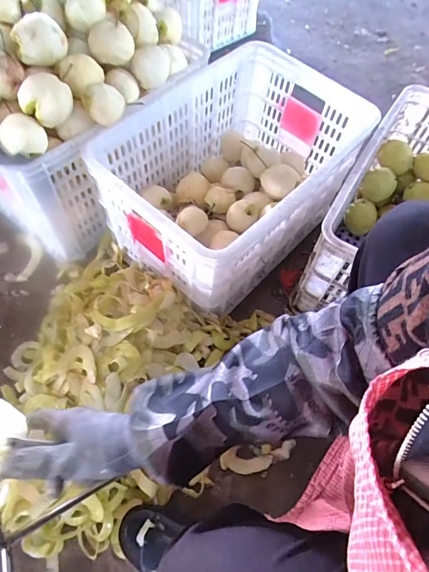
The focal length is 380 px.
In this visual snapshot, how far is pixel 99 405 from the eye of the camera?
25.08 inches

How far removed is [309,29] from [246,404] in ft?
5.076

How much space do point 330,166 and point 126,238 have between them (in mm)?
445

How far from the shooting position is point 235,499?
0.696 m

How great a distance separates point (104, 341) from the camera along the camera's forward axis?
2.290 feet

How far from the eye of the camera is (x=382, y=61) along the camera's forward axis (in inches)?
55.62

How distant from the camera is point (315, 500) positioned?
0.519m

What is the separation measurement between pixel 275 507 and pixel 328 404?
46.2 centimetres

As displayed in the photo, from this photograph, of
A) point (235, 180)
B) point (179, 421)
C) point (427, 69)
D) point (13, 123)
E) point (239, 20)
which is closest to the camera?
point (179, 421)

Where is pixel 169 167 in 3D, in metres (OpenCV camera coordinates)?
(-0.106, -0.278, 0.901)

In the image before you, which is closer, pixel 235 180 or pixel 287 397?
pixel 287 397

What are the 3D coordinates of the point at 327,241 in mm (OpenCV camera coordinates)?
(193, -75, 649)

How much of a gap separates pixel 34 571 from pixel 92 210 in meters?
0.675

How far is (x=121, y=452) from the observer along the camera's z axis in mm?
370

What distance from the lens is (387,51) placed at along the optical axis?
4.655 feet

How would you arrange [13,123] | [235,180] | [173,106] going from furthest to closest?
1. [235,180]
2. [173,106]
3. [13,123]

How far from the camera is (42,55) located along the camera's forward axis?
2.097 feet

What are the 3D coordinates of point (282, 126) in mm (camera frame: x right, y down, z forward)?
(170, -400, 958)

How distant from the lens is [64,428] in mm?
389

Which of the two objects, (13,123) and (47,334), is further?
(47,334)

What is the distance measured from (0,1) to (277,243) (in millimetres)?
636

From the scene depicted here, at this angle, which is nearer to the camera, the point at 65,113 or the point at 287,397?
the point at 287,397

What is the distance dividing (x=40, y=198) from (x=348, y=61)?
1.179 meters
